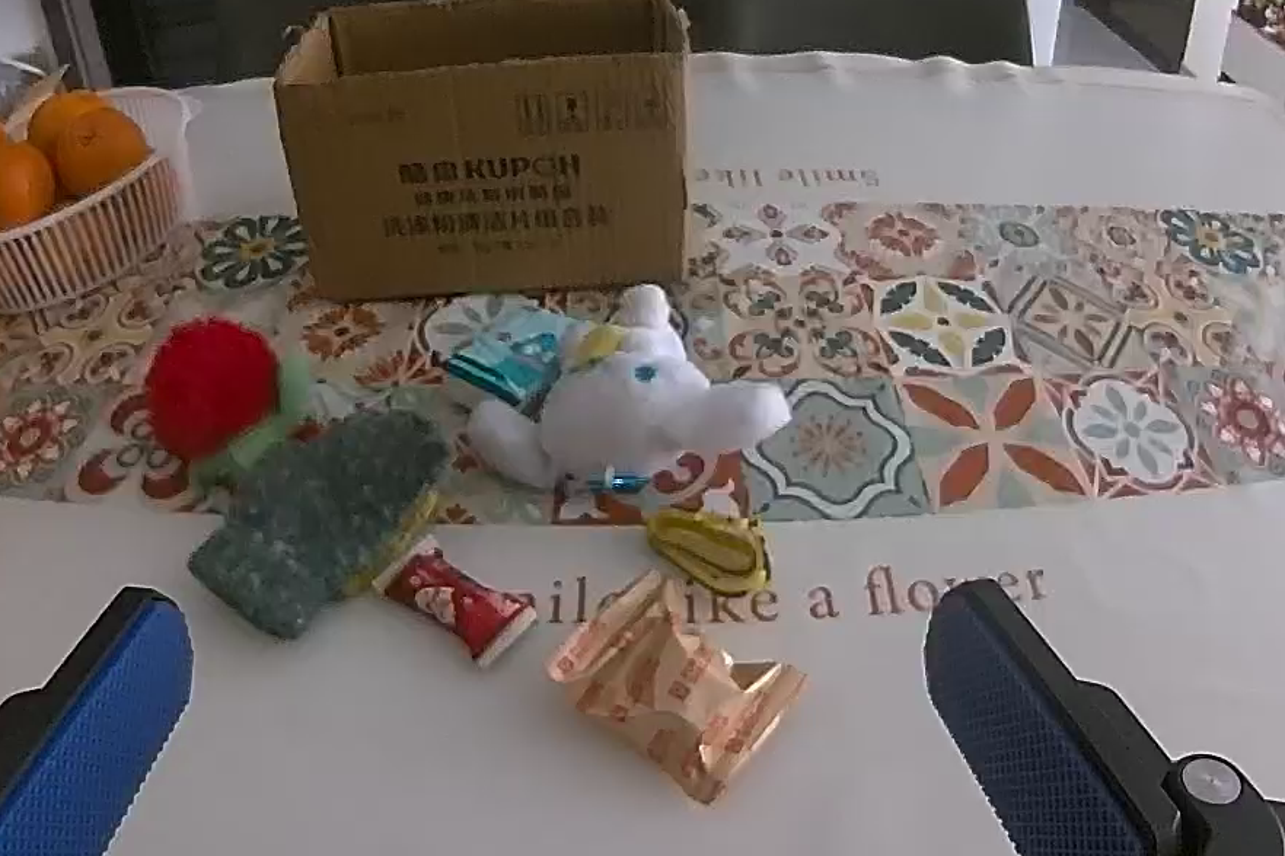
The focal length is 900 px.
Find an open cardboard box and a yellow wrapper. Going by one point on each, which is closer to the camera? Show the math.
Open cardboard box: at (488, 140), depth ~ 49.5 cm
Yellow wrapper: at (707, 543), depth ~ 39.3 cm
Comparison: 39.3 < 49.5
Closer: yellow wrapper
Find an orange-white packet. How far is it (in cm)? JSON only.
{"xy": [682, 693], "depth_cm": 31.2}
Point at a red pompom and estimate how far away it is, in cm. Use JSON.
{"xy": [204, 390], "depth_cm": 42.8}
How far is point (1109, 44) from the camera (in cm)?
294.9
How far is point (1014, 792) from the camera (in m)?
0.080
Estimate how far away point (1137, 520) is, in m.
0.383
